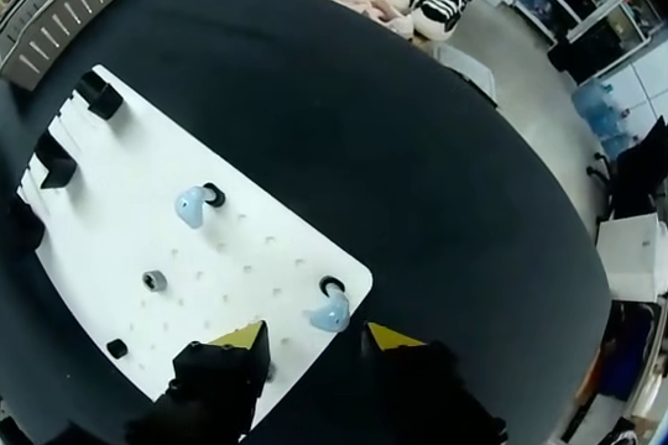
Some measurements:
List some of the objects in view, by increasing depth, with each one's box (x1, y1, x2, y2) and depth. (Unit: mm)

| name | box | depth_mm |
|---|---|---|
| light blue plastic part | [174, 187, 207, 229] | 105 |
| light blue plastic part | [309, 286, 350, 333] | 106 |
| black plastic block | [106, 339, 127, 360] | 116 |
| metal nut | [142, 271, 167, 292] | 124 |
| white perforated board | [19, 66, 372, 425] | 129 |

